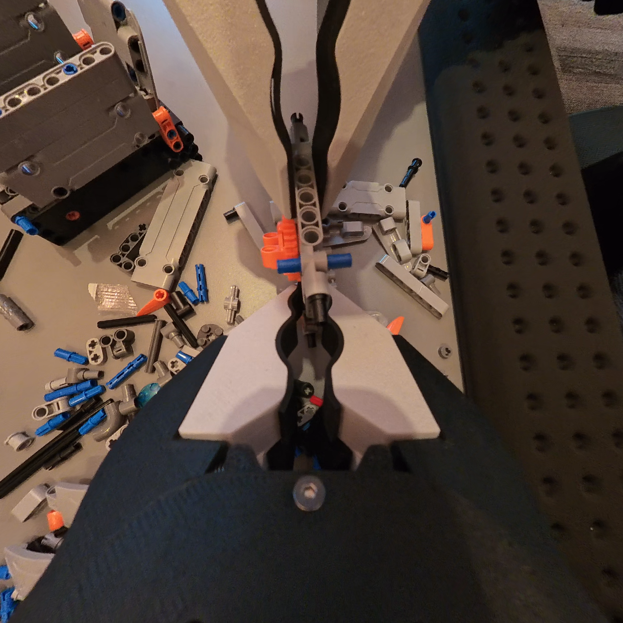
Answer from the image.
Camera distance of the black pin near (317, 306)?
about 8.5 centimetres
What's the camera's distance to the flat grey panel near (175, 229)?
about 16.2 centimetres
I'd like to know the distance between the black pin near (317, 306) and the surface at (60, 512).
about 16.4 centimetres
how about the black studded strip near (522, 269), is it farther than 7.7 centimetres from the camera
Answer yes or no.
yes
